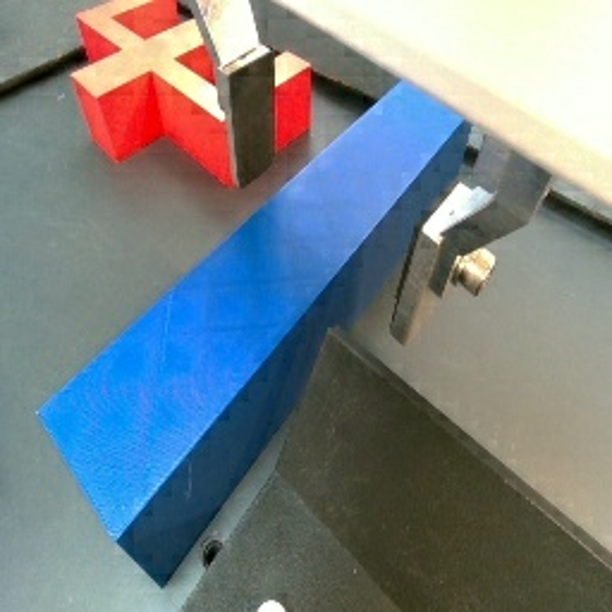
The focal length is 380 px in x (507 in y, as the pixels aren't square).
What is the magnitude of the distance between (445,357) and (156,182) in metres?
0.162

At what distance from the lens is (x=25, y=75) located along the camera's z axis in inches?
10.03

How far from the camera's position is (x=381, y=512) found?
0.102 m

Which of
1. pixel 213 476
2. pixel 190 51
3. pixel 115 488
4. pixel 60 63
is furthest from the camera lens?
pixel 60 63

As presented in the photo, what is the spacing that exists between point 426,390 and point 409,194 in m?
0.058

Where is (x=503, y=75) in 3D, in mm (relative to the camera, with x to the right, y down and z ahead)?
(32, -28, 59)

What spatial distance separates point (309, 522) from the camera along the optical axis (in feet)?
0.365

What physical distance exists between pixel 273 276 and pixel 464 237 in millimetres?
59

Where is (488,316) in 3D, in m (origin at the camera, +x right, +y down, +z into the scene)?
(0.082, 0.003, 0.160)

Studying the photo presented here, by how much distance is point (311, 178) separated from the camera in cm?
14.6

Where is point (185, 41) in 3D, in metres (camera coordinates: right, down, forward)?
(-0.069, -0.122, 0.226)

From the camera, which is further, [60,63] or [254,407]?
[60,63]

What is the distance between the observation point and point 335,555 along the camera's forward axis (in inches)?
4.20

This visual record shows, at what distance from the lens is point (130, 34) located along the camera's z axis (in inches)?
9.09

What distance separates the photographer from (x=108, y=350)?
10.5 centimetres

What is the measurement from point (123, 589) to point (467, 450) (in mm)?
101

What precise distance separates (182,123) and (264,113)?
0.071 m

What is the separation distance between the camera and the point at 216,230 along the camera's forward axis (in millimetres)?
186

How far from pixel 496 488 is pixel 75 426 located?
10.4cm

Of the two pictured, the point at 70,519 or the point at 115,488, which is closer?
the point at 115,488

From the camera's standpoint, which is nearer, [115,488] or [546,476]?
[115,488]

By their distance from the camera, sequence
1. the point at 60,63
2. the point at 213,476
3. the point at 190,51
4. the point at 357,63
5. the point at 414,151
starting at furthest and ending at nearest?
the point at 60,63 > the point at 357,63 > the point at 190,51 > the point at 414,151 > the point at 213,476

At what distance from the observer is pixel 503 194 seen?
9.8cm
